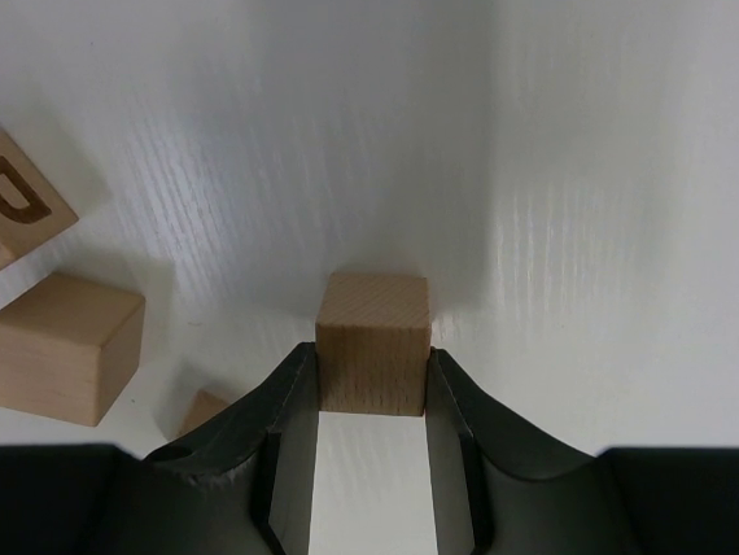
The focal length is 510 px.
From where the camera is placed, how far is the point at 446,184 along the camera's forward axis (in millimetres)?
143

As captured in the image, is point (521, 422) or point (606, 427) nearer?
point (521, 422)

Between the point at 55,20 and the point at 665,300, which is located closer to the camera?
the point at 55,20

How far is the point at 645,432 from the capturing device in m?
0.179

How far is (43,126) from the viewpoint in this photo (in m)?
0.139

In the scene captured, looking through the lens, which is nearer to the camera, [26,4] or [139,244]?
[26,4]

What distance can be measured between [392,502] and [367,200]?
0.397 feet

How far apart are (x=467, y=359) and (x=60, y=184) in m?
0.133

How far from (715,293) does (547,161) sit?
71 mm

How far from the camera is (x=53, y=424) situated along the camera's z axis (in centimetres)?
18.4

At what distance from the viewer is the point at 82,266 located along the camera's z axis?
0.157 metres

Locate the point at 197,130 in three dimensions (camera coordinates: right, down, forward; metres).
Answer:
(-0.046, -0.040, 0.138)

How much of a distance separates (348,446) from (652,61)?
0.499 feet

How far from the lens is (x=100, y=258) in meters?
0.155

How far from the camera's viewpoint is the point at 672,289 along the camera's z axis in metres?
0.155

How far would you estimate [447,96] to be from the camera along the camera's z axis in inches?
5.23

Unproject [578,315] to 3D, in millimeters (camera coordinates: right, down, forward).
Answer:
(66, 12, 159)

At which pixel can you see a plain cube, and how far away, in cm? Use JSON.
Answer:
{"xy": [66, 348], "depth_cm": 13.5}
